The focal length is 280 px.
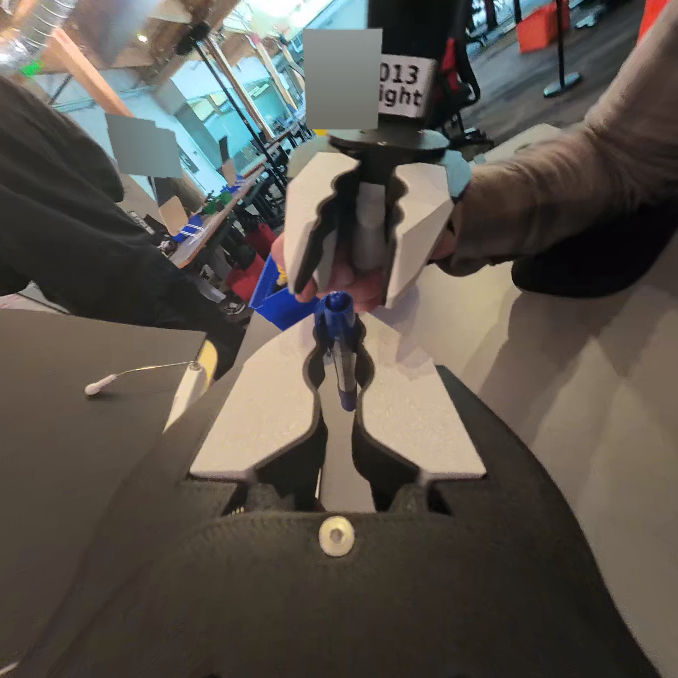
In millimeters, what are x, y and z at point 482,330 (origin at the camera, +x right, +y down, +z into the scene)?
(180, -11, 357)

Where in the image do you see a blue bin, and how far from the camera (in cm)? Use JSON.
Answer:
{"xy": [275, 304], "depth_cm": 52.5}

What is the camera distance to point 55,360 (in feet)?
0.950

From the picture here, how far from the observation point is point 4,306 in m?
1.043

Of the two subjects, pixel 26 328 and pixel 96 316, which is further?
pixel 96 316

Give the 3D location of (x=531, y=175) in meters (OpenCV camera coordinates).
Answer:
(0.167, -0.142, 0.247)

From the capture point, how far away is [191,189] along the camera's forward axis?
399.9 centimetres

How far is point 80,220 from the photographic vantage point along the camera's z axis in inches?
34.34

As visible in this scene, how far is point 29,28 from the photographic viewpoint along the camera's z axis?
267.4 centimetres

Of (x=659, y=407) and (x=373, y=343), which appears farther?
(x=659, y=407)

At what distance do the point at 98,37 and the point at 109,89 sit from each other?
1.469 feet

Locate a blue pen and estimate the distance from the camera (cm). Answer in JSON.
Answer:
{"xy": [339, 352], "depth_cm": 12.0}

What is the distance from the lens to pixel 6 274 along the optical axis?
30.43 inches

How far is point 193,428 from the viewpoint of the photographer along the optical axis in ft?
0.238

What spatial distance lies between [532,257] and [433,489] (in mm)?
383

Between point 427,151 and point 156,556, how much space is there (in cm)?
19.1

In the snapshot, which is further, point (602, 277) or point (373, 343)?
point (602, 277)

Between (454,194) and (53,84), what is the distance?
7.540 meters

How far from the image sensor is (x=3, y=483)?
205 mm
